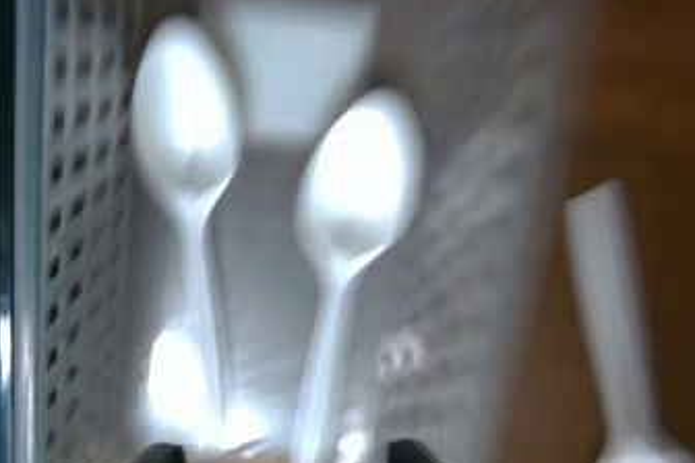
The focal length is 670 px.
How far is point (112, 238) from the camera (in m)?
0.23
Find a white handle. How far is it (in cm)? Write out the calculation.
Location: (600, 244)
Edge pixels: (582, 316), (639, 306)
Size in the image = √((639 - 582)² + (316 - 306)²) = 58 px
Physical size ≈ 2.2 cm
Distance from the camera = focal length · physical size / size in the image = 670 · 2.2 / 58 = 25.4 cm
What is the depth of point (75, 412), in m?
0.22
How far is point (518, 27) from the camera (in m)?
0.23
